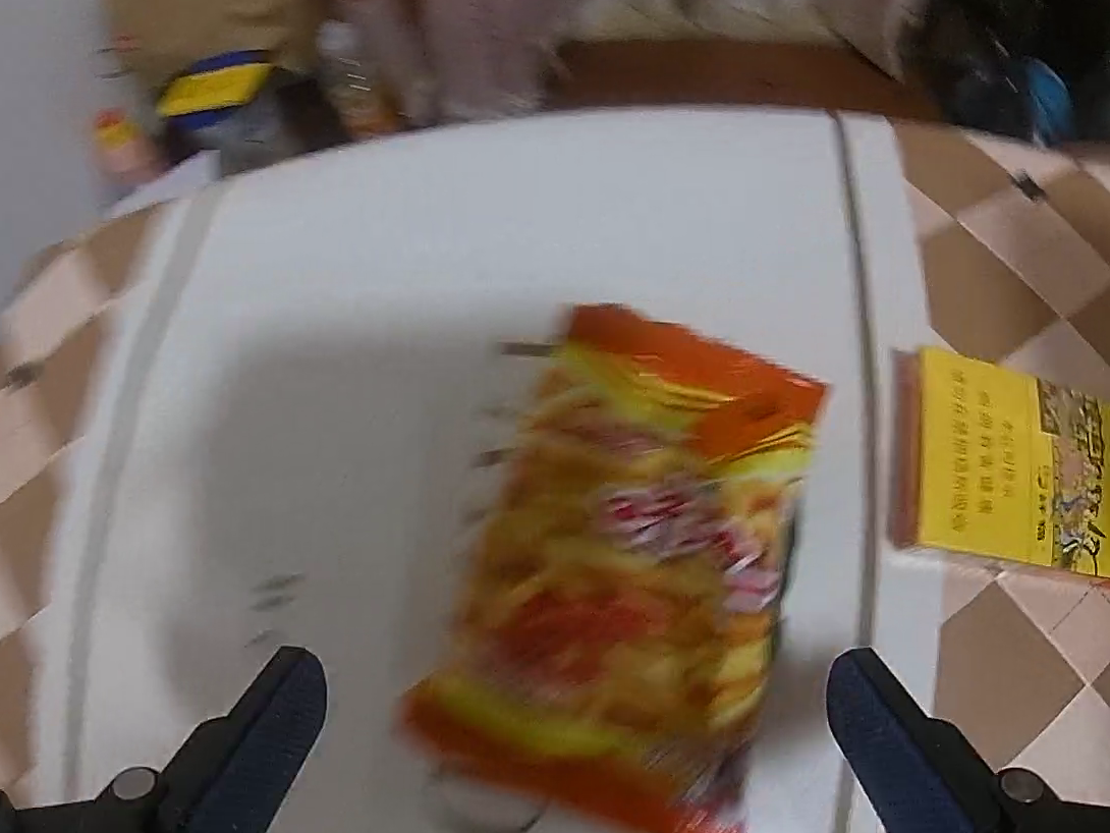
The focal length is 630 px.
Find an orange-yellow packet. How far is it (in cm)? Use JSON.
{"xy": [603, 670], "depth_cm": 11.3}
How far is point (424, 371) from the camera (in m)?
0.15
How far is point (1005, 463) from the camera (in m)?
0.13
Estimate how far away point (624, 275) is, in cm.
15.9
